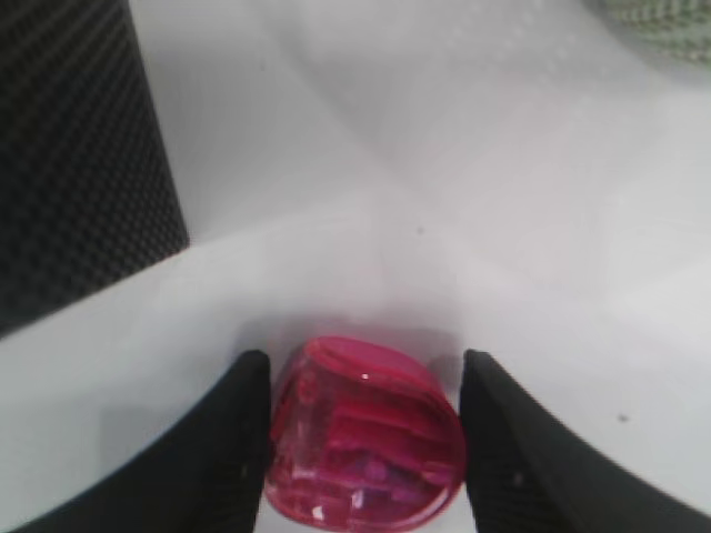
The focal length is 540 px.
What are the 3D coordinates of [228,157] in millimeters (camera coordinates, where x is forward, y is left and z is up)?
(116, 27, 19)

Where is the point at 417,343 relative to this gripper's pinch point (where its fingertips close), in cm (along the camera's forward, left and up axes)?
(0.5, -1.2, 1.0)

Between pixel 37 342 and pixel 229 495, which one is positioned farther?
pixel 37 342

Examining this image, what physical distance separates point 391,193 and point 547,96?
1.59 inches

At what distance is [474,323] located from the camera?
4.95 inches

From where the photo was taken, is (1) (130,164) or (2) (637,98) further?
(2) (637,98)

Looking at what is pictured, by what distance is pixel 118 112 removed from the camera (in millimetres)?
90

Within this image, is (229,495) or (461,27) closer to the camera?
(229,495)

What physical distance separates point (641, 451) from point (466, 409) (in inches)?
2.24

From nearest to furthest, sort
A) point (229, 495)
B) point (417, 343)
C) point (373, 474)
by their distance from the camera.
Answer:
point (229, 495) → point (373, 474) → point (417, 343)

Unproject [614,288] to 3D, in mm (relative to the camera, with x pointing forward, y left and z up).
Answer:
(128, -60, -9)

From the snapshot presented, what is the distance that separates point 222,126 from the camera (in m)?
0.115

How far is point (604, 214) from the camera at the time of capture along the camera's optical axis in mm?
126

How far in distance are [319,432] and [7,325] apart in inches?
2.66

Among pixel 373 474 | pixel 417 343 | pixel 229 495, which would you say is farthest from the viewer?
pixel 417 343

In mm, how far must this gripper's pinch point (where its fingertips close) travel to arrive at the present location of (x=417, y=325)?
19

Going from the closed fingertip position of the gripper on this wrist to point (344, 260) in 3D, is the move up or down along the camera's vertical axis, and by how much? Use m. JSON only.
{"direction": "up", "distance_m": 0.029}

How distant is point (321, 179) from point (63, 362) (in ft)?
0.221

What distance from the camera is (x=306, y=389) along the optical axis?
0.107m

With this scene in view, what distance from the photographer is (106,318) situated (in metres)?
0.117

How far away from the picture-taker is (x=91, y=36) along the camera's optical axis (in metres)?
0.085

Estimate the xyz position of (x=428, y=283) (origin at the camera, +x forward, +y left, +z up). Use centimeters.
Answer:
(12.4, -1.6, -0.8)

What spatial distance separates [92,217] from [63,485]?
8.0 cm

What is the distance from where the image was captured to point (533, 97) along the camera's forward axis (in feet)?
0.397

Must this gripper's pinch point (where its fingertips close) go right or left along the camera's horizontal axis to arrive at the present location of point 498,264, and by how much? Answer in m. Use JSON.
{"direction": "right", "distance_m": 0.030}

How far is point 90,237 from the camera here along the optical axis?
0.069 metres

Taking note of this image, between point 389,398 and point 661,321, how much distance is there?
0.071 m
